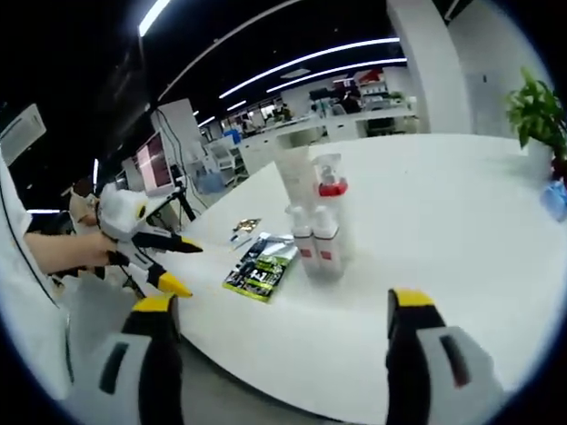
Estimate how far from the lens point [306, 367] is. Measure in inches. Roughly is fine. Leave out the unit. 6
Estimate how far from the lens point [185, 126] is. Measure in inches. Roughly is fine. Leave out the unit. 162
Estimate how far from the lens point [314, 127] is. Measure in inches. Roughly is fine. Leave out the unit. 97
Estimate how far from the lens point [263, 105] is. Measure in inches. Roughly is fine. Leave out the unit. 200
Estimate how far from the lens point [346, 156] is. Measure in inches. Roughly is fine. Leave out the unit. 30
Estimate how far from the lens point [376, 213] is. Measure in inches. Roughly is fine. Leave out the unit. 15
